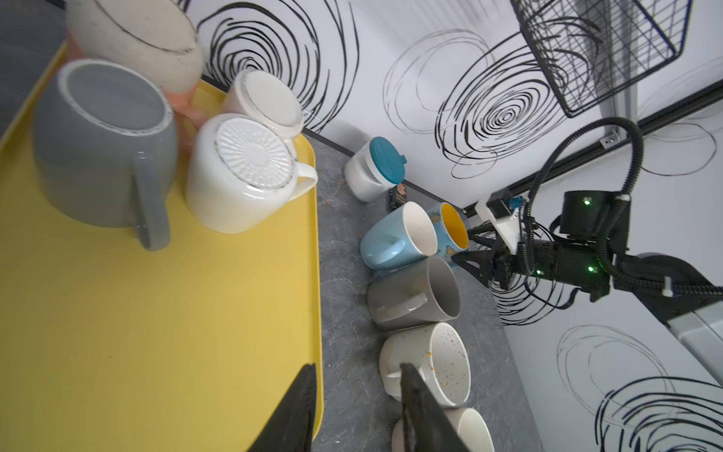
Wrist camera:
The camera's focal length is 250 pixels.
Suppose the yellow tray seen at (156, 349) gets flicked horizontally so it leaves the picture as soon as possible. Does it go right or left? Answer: left
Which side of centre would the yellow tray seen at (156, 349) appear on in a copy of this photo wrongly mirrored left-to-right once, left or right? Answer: right
